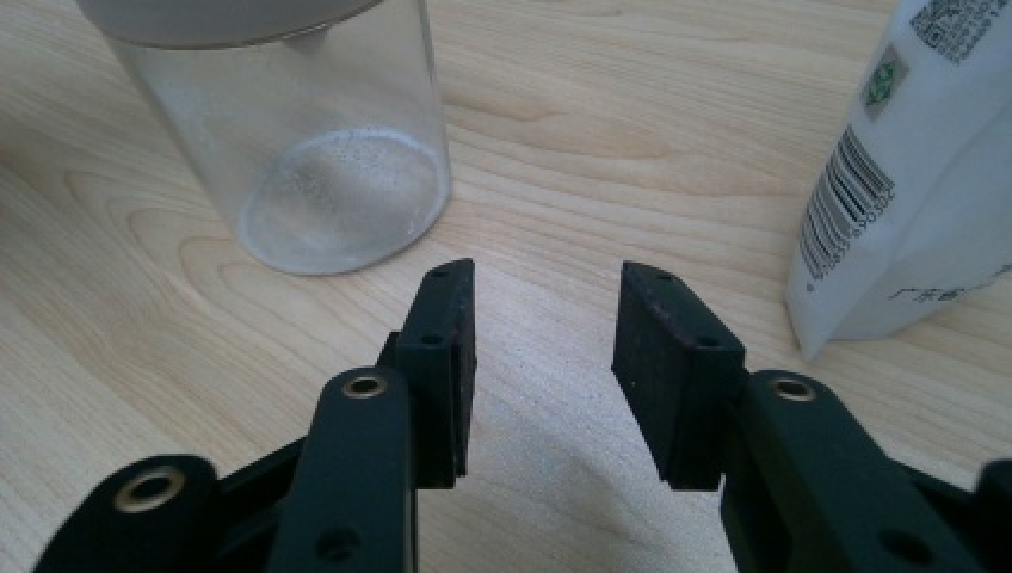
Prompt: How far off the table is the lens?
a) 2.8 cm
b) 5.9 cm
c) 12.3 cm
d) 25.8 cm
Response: c

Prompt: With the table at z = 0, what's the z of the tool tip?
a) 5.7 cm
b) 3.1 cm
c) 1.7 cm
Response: b

